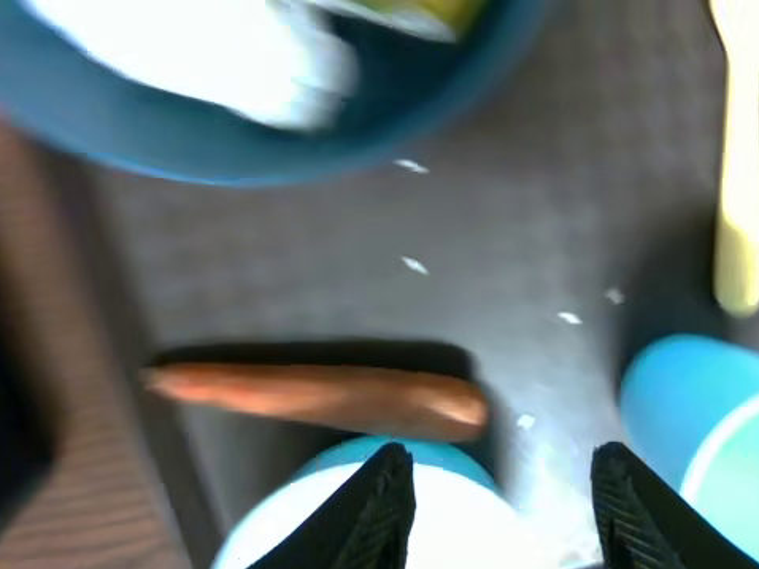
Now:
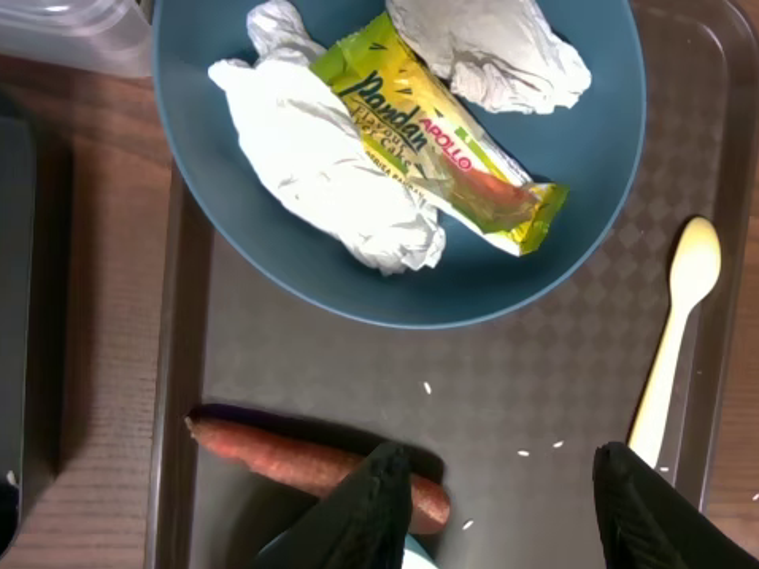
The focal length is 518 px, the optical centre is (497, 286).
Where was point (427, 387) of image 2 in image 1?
[415, 263]
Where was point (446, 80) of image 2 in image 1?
out of view
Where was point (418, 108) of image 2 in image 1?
out of view
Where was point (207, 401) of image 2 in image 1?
[165, 347]
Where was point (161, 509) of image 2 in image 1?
[166, 471]
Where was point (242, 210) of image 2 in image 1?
[65, 94]
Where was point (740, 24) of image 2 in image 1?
out of view
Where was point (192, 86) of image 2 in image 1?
out of view
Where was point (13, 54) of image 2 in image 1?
out of view
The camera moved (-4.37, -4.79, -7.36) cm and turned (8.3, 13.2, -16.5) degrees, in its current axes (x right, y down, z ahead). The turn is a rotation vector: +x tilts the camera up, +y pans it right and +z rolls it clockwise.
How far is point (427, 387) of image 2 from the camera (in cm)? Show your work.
Same point in image 1: (415, 263)
Lens distortion: small
Without the rotation = (415, 263) rotated by (-8.3, -13.2, 16.5) degrees = (287, 297)
Parallax in x = 287 - 427 = -140 px
Pixels from centre = 287 - 497 = -210 px
Depth = (focal length * move right - pixels from centre * move ahead) / parallax = (518 * (-4.37) - (-210) * (-7.36)) / (-140) = (-2263.66 - 1545.6) / (-140) = -3809.26 / (-140) = 27.2 cm
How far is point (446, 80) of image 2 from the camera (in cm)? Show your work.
Same point in image 1: out of view, so can't triangulate
Depth by eye: about 24.2 cm
